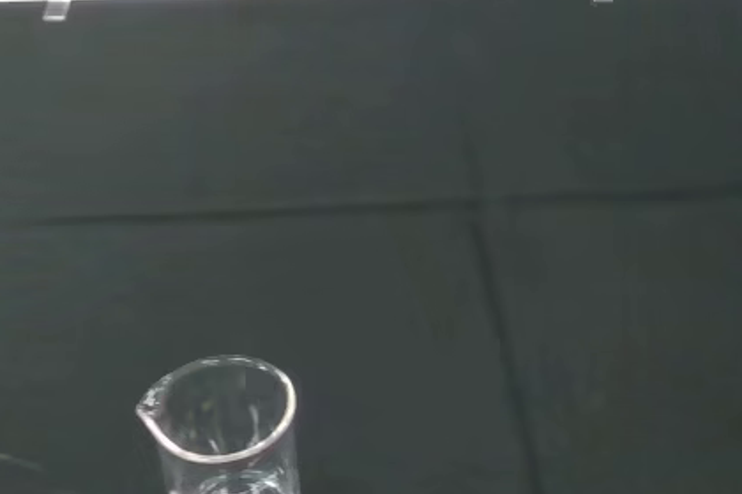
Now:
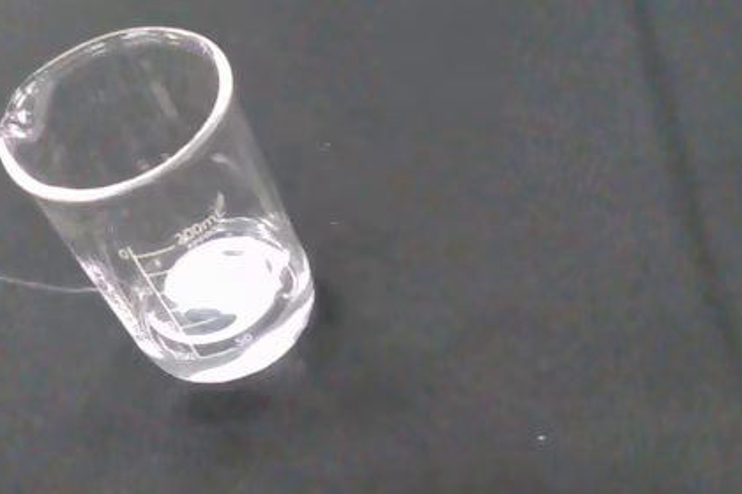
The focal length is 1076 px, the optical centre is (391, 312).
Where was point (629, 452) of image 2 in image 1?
out of view
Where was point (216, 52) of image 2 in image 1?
[277, 374]
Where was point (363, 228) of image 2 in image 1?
[331, 480]
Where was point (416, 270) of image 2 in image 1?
out of view
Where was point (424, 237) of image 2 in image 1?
[372, 490]
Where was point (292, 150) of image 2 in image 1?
hidden
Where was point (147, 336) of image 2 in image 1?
out of view
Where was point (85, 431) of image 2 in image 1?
out of view
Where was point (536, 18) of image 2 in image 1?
[441, 349]
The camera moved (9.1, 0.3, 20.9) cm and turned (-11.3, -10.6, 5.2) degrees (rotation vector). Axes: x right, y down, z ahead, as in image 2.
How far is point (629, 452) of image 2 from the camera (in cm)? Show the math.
Same point in image 1: out of view, so can't triangulate
Depth: about 31.6 cm
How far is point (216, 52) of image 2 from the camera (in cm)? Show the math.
Same point in image 1: (277, 374)
Lens distortion: small
Corrected for the turn = (277, 374) rotated by (11.3, 10.6, -5.2) degrees = (473, 162)
Parallax in x = 473 - 216 = 257 px
Pixels from centre = 473 - 391 = 82 px
Depth = (focal length * move right - pixels from centre * move ahead) / parallax = (1076 * 9.1 - 82 * 20.9) / 257 = (9791.6 - 1713.8) / 257 = 8077.8 / 257 = 31.4 cm
